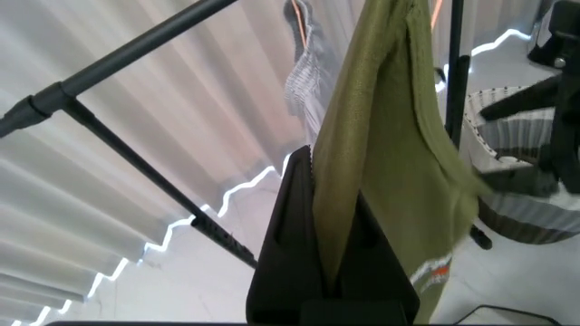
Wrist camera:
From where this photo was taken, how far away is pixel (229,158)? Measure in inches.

60.5

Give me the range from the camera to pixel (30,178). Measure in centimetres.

115.9

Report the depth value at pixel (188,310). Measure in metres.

1.382

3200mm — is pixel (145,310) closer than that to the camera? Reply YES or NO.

YES.

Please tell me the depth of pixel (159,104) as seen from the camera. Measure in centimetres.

121.4

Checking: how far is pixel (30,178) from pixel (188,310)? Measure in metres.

0.868

